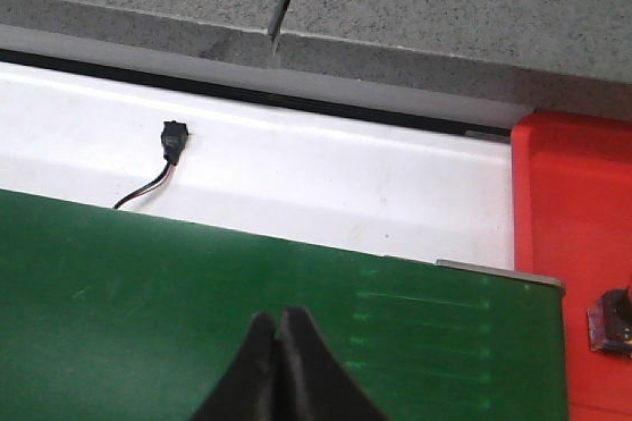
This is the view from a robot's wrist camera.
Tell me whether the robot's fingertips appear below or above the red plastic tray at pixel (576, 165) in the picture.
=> In the picture, the robot's fingertips are below the red plastic tray at pixel (576, 165).
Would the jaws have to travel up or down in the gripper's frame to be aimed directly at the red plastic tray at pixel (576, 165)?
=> Move down.
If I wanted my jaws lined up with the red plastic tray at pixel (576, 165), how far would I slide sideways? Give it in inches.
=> Something like 9.9 inches right.
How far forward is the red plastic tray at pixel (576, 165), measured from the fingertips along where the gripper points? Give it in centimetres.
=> Close to 36.5 centimetres.
